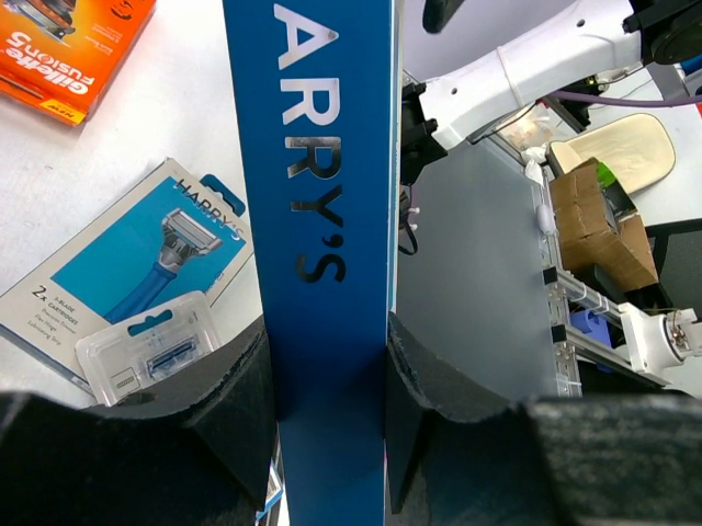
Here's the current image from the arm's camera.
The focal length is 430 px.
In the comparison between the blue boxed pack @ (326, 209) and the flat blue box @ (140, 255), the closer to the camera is the blue boxed pack.
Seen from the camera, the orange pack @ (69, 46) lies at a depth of 0.372 m.
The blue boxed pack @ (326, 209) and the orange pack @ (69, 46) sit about 0.403 m from each other.
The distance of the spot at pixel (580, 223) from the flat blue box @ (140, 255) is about 1.149 m.
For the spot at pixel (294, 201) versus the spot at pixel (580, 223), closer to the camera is the spot at pixel (294, 201).
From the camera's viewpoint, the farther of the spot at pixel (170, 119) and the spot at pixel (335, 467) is the spot at pixel (170, 119).
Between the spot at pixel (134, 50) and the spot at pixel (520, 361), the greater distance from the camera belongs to the spot at pixel (520, 361).
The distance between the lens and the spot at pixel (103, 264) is 0.323 m.
